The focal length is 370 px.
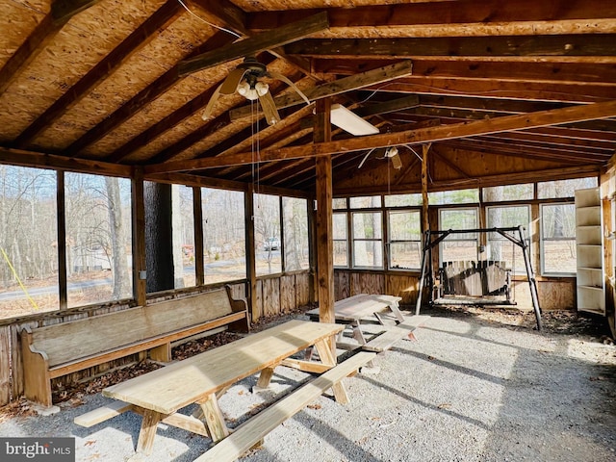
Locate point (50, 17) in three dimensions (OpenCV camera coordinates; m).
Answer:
(-1.84, -1.53, 2.63)

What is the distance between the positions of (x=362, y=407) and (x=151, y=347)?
2.90 metres

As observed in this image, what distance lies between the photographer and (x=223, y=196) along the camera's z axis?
7.02 metres

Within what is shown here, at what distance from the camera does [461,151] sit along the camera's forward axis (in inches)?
309

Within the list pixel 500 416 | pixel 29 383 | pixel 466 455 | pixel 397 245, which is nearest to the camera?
pixel 466 455

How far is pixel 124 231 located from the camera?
17.6 feet

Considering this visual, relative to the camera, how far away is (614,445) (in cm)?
282

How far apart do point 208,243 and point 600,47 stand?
5.83 metres

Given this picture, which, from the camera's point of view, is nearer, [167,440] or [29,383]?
[167,440]

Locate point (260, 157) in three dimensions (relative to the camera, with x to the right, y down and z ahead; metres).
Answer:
(-0.57, -0.87, 4.36)

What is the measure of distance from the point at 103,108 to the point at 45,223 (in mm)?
1618

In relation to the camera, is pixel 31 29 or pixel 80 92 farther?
pixel 80 92

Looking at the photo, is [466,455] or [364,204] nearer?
[466,455]

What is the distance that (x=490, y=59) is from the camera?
3.03m

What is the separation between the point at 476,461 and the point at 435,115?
458 cm

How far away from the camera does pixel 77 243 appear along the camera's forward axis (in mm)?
4801

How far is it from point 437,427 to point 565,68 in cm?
324

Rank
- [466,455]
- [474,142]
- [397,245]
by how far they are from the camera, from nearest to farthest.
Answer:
[466,455]
[474,142]
[397,245]

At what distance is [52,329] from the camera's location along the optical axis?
13.6 feet

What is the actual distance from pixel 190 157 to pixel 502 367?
5.26 metres

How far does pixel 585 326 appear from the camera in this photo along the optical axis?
5.96 m

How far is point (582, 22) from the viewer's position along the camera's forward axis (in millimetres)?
2273

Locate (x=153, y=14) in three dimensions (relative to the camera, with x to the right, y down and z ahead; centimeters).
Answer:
(-124, -173, 295)
